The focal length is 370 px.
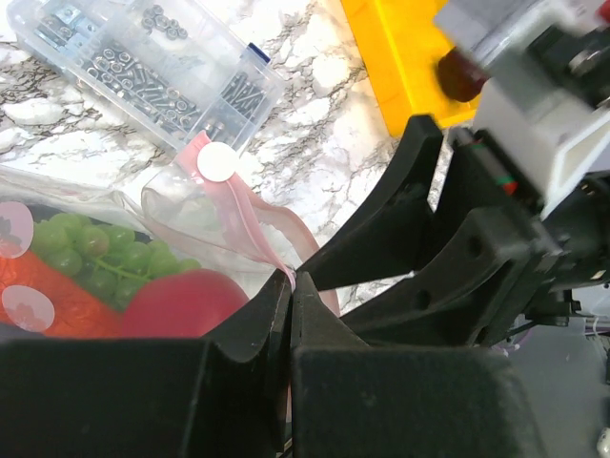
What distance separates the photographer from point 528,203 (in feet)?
0.44

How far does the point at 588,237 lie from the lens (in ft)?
0.51

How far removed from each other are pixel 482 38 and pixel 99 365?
12.4 cm

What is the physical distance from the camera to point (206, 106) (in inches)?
14.91

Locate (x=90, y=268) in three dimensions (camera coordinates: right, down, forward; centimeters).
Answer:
(-15.1, 2.4, 25.7)

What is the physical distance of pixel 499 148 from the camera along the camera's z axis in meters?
0.15

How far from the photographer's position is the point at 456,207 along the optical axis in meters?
0.17

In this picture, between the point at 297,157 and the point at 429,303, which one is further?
the point at 297,157

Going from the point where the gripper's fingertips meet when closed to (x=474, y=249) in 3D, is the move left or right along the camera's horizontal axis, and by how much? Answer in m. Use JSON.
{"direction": "right", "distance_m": 0.066}

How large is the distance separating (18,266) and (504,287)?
0.920 ft

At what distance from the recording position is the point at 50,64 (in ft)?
1.02

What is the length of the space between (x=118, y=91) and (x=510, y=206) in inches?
13.40

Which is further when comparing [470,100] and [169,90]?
[470,100]

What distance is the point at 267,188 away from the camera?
1.362ft

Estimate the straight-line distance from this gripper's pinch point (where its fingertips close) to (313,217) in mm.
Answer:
297

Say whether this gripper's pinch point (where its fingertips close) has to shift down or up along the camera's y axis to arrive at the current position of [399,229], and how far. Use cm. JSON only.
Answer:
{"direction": "up", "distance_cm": 2.1}

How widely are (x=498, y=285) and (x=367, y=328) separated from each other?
0.06m

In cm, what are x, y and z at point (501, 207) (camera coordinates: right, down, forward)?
(7.0, -0.9, 13.4)

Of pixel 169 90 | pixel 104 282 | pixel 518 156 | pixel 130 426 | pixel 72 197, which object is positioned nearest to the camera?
pixel 130 426

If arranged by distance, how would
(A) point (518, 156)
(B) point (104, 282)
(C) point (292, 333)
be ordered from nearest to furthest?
1. (C) point (292, 333)
2. (A) point (518, 156)
3. (B) point (104, 282)

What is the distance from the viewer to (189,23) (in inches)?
15.31

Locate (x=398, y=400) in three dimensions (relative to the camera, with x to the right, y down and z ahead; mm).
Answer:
(8, 14, 31)

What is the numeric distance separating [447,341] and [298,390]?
163 mm

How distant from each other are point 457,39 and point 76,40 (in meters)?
0.34

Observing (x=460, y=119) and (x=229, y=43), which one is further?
(x=460, y=119)

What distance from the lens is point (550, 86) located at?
112 millimetres

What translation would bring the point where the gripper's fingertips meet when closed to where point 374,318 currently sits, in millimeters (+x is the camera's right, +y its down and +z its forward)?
(36, 19, 18)
